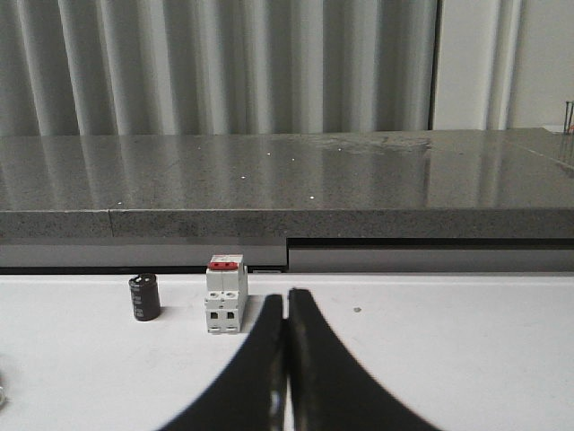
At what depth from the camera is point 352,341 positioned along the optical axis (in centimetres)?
45.8

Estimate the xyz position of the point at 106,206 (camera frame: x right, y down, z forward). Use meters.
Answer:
(-0.237, 0.001, 0.591)

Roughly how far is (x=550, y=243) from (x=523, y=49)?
2.173 feet

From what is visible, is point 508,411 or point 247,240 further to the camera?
point 247,240

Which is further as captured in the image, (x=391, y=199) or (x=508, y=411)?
(x=391, y=199)

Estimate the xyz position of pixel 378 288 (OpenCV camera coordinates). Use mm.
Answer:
(119, 105, 557)

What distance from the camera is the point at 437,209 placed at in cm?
54.7

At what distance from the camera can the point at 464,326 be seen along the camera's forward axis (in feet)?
1.56

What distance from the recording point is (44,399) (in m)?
0.39

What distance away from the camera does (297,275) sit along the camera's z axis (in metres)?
0.60

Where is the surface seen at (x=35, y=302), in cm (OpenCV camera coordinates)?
(-30.8, 12.0, 55.3)

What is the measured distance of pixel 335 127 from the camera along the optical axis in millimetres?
1133

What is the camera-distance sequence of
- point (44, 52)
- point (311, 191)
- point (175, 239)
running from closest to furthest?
point (175, 239) < point (311, 191) < point (44, 52)

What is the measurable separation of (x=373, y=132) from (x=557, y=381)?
2.568 ft

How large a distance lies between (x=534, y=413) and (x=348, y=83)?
87.7 centimetres

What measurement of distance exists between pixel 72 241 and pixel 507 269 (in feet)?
1.92

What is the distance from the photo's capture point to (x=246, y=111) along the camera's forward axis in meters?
1.15

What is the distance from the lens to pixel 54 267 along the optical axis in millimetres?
632

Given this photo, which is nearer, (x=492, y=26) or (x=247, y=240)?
(x=247, y=240)

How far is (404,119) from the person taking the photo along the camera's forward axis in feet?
3.68

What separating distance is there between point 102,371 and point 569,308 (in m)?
0.50

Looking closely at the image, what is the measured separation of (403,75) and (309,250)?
2.195 feet

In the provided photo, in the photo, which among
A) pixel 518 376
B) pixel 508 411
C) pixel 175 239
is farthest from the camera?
pixel 175 239
